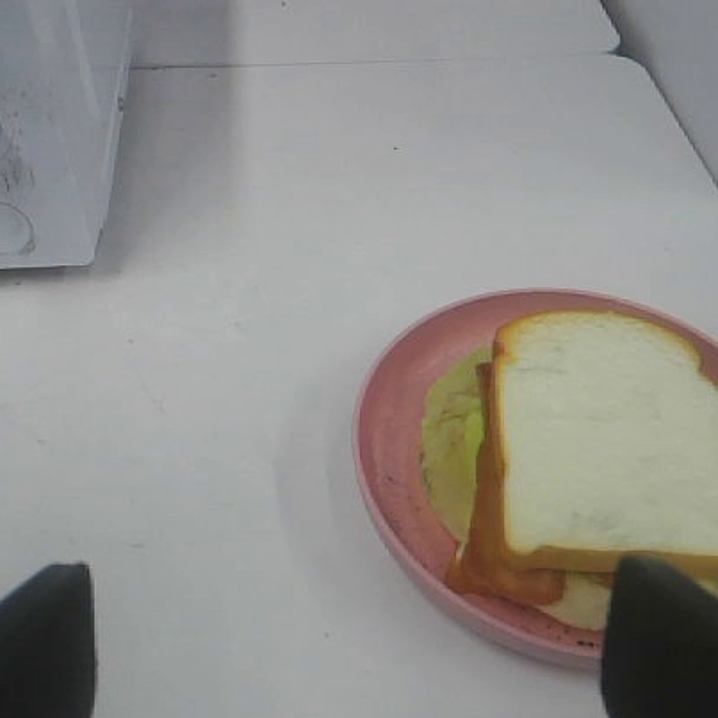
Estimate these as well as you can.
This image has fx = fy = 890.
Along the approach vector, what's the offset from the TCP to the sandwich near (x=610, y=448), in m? Approximately 0.246 m.
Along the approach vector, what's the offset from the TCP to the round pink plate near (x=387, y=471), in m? Approximately 0.283 m.
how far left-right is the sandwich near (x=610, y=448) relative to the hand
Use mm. Right: 117 mm.
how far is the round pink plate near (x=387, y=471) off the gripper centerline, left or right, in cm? Right: 2.4 cm.
